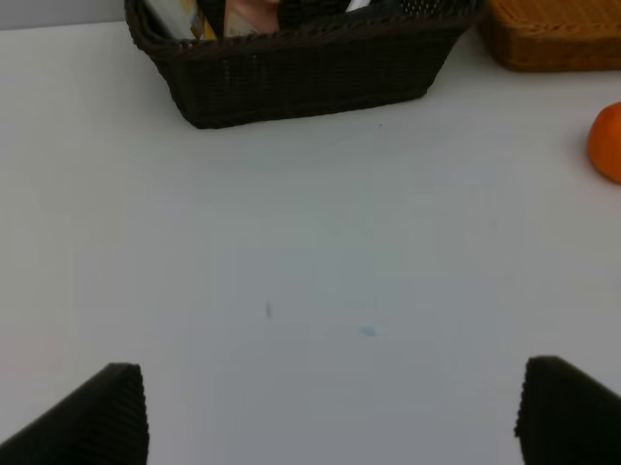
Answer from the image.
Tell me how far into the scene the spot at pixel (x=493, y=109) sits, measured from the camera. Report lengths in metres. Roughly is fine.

approx. 0.46 metres

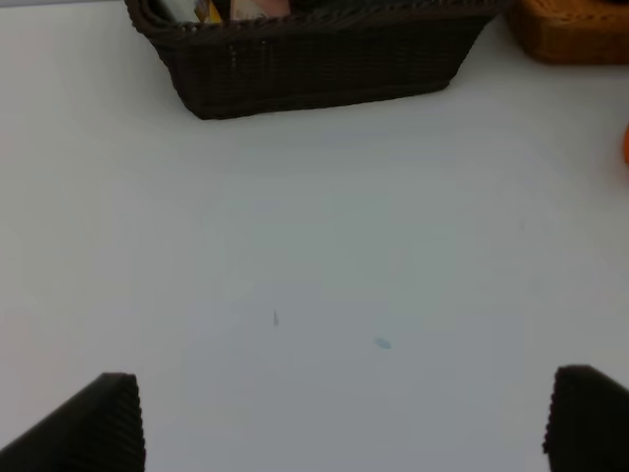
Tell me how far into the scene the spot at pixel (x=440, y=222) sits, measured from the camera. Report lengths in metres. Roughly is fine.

approx. 0.38 metres

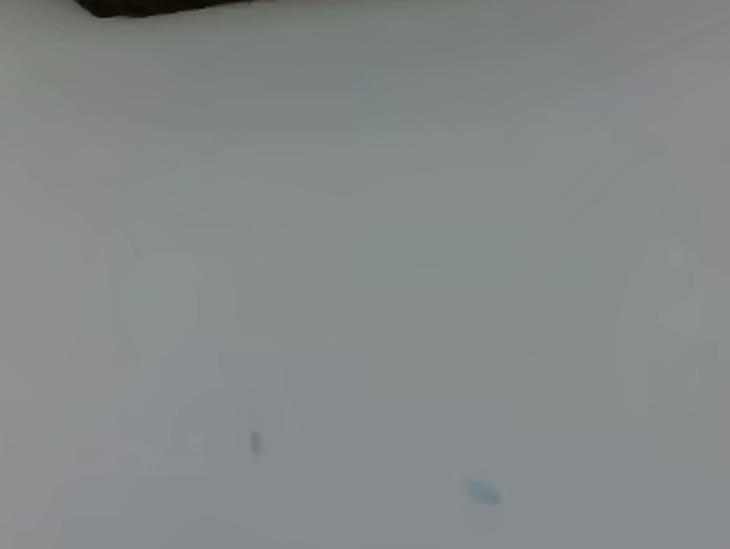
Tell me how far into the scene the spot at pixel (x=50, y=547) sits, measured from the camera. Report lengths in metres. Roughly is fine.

approx. 0.31 metres

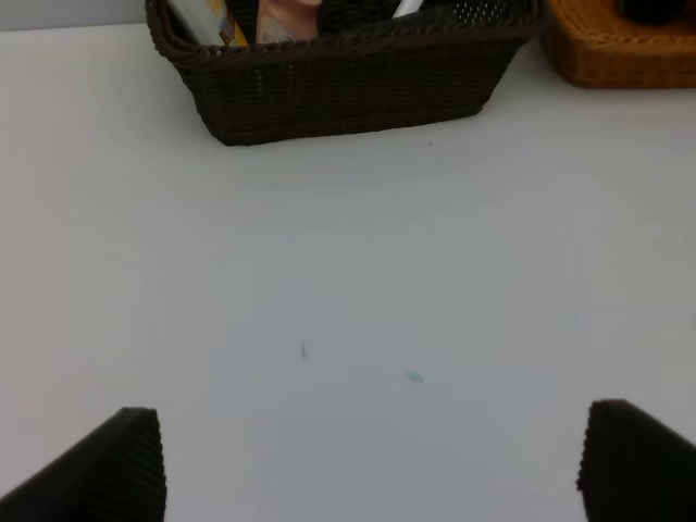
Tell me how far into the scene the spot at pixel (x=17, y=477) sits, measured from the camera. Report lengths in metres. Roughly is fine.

approx. 0.29 metres

